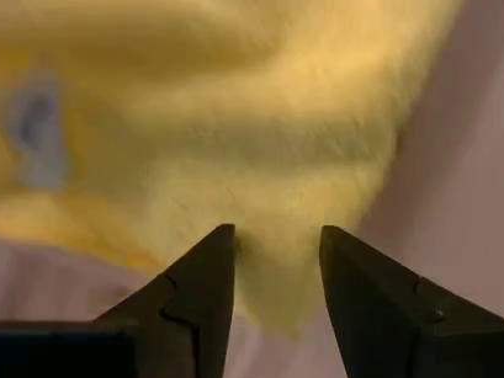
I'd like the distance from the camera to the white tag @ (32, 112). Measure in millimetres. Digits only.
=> 119
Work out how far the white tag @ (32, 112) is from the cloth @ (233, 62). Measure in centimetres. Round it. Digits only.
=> 6
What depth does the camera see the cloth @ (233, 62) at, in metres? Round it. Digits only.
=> 0.11
